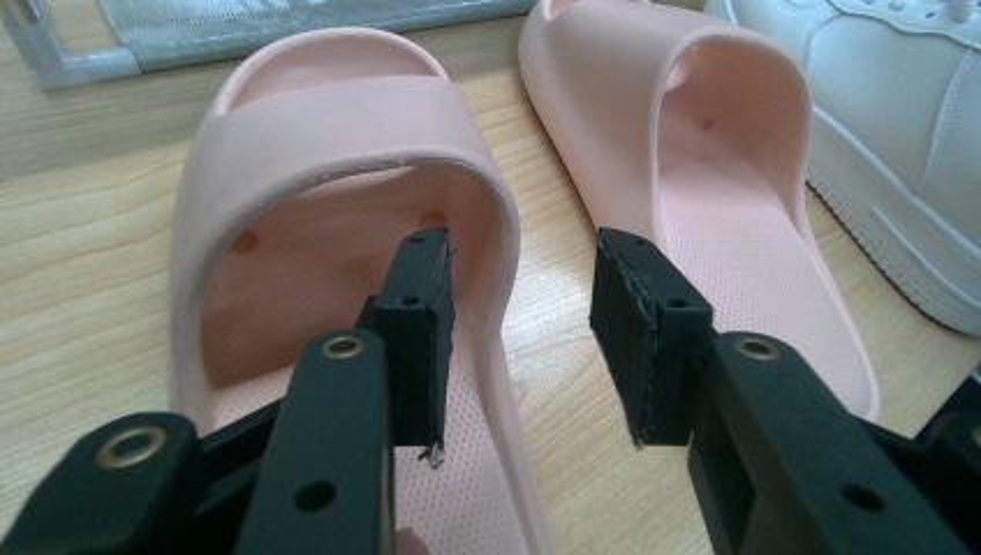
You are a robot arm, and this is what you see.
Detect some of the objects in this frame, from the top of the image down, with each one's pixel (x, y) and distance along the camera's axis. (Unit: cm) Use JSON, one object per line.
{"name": "white shoe", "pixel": [896, 84], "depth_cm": 24.4}
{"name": "pink slide sandal", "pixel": [681, 130], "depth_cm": 26.0}
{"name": "pink slide sandal", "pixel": [301, 183], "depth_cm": 11.2}

